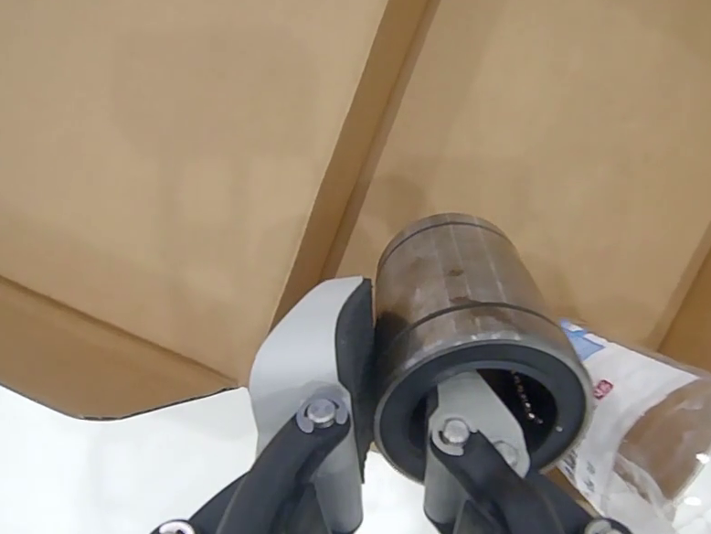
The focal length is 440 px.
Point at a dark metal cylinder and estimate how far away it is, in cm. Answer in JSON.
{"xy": [460, 311], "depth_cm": 11.0}
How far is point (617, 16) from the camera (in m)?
0.21
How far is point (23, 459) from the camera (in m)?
0.24
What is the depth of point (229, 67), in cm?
15.1
